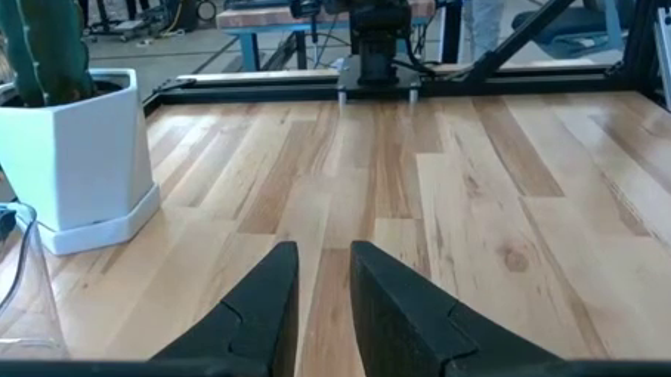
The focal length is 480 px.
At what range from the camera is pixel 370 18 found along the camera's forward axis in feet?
2.262

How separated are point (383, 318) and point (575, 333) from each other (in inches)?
11.44

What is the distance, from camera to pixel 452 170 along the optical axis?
1.753 feet

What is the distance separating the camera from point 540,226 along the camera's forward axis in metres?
0.432

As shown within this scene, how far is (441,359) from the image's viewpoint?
61 mm

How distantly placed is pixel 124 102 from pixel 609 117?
0.583 m

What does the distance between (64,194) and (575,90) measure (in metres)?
0.701

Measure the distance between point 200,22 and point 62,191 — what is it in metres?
5.020

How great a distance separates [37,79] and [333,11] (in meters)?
0.332

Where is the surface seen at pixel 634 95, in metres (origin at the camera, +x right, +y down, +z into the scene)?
(0.415, -0.131, 0.711)

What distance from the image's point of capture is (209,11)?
493.0 cm

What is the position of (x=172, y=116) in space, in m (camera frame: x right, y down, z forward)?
(-0.265, -0.117, 0.749)

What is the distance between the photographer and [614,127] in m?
0.614

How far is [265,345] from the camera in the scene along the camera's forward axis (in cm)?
6.2

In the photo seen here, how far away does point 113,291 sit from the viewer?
371 mm

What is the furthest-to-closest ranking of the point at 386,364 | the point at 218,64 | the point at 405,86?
the point at 218,64 > the point at 405,86 > the point at 386,364

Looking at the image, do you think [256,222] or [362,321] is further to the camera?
[256,222]

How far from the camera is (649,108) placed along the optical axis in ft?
2.171

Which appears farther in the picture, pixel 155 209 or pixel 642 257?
pixel 155 209

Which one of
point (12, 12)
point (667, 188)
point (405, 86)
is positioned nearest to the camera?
point (12, 12)

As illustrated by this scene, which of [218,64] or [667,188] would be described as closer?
[667,188]

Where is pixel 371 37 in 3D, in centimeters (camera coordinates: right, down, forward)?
(5.2, -22.6, 72.4)

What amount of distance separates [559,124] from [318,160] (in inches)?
12.22
